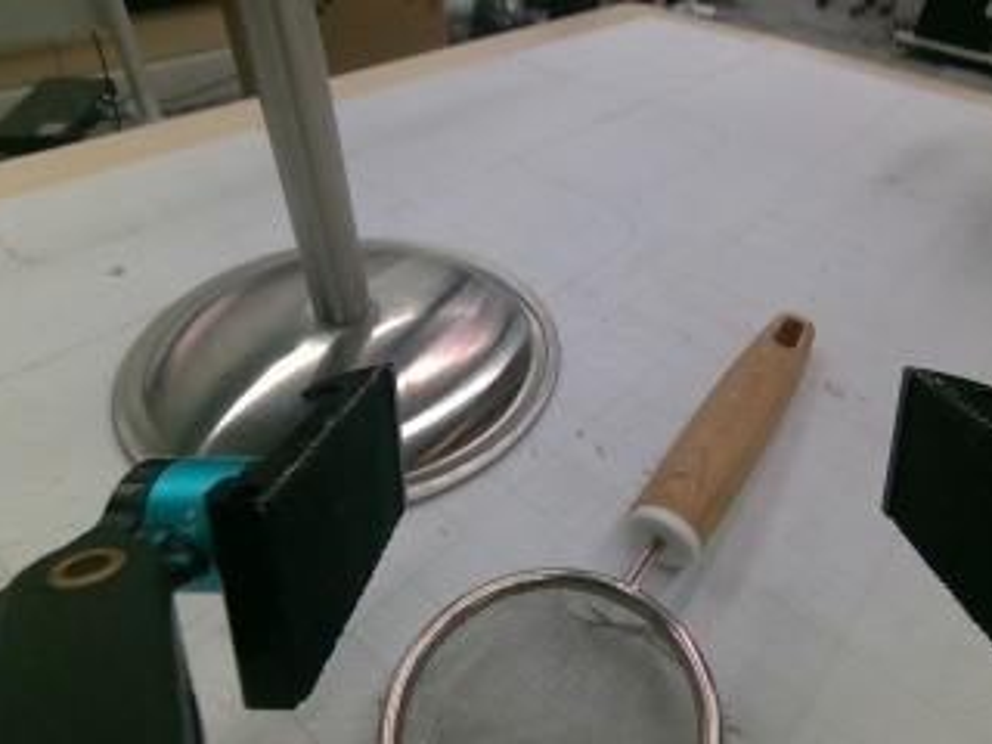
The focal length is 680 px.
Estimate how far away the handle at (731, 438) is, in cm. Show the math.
Physical size: about 2.2 cm
Edge pixels: (696, 415), (758, 456)
Size in pixels = sqrt((758 - 696)^2 + (456 - 415)^2) = 74 px
Depth = focal length * physical size / size in pixels = 680 * 2.2 / 74 = 20.2 cm
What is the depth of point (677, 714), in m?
0.16
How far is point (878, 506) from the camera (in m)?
0.21
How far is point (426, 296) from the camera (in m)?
0.26
